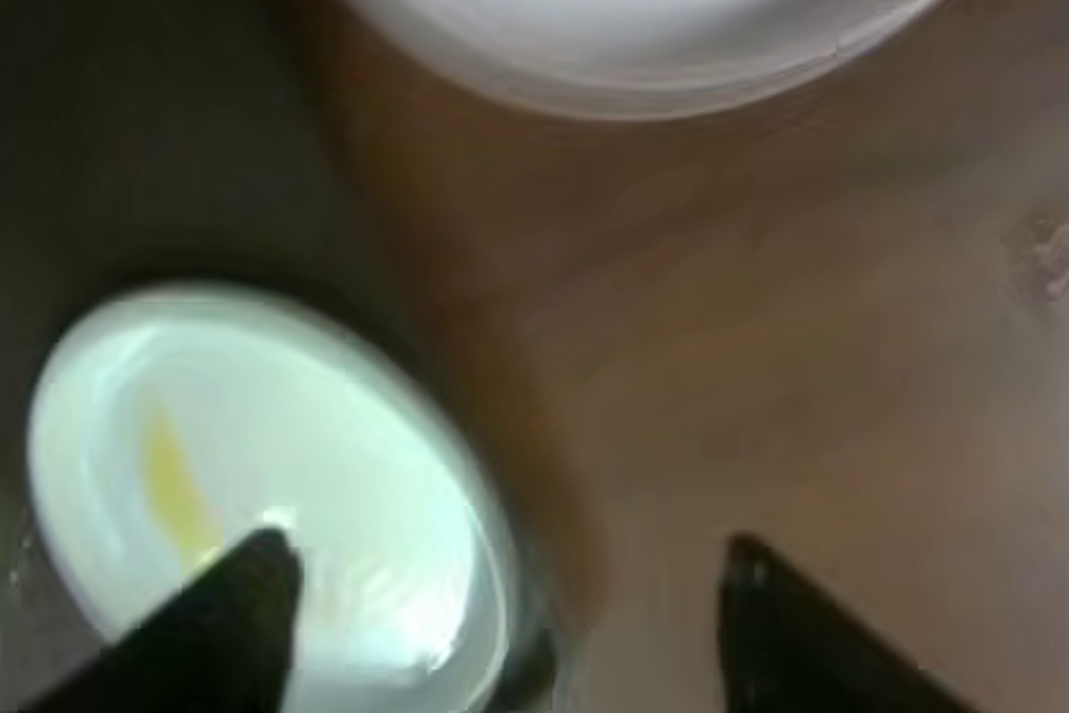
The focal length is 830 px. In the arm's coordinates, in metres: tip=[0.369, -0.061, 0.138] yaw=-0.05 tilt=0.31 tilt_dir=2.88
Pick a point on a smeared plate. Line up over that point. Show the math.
Smeared plate: at (241, 461)
Going straight down, the gripper lands at: (664, 214)
Gap right in the image: about -0.144 m
Gap up in the image: about -0.107 m
Image right, in the arm's axes = (cos(yaw), sin(yaw)) = (cos(-0.05), sin(-0.05)) = (0.999, -0.050)
Image up, in the arm's axes = (-sin(yaw), cos(yaw)) = (0.050, 0.999)
Move = gap right * image right + gap up * image up = -0.144 * (0.999, -0.050) + (-0.107) * (0.050, 0.999) = (-0.149, -0.100) m
New position = tip + move = (0.369, -0.061) + (-0.149, -0.100) = (0.220, -0.161) m
Distance to move = sqrt((-0.149)^2 + (-0.100)^2) = 0.179 m
Lined up to begin with (within 0.02 m)? 0.179 >= 0.02, so no
